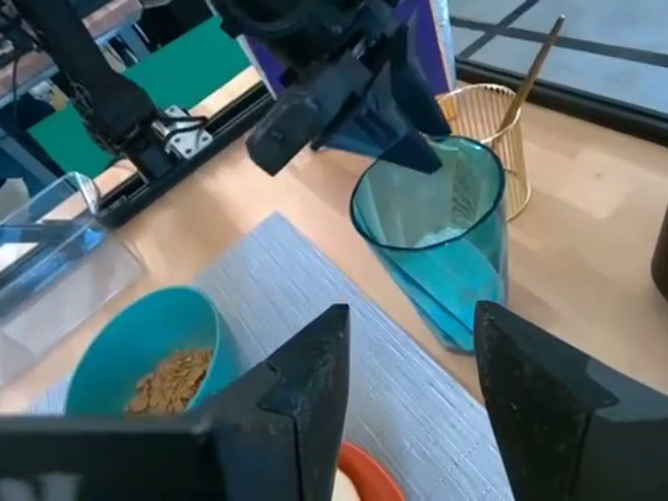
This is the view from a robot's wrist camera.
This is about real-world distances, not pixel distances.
Q: Say how far the point at <633, 41> is from the point at <74, 245>. Roughly is fine. Answer in a sentence.
A: The real-world distance between the point at <633, 41> and the point at <74, 245> is approximately 2.17 m.
Q: Measure how far the point at <369, 279> and the point at <390, 266> are from each other. Roughly is fine. Answer in a sentence.
A: A string stretched from the point at <369, 279> to the point at <390, 266> would measure 0.17 m.
Q: Find the distance between the point at <664, 56> and the point at <228, 288>. Roughly is fine. Answer in a sentence.
A: A string stretched from the point at <664, 56> to the point at <228, 288> would measure 1.99 m.
Q: the depth at the point at <633, 41>? Roughly is fine. Answer in a sentence.
A: The point at <633, 41> sits 1.78 m from the camera.
Q: What's the range from the camera to the point at <74, 245>? Roughly is fine. Answer in a sentence.
A: Along the camera's viewing axis, the point at <74, 245> is 0.53 m out.
Q: What's the distance from my viewpoint to the point at <237, 139>? Roughly is fine. Answer in a sentence.
A: The point at <237, 139> appears at a camera distance of 0.71 m.
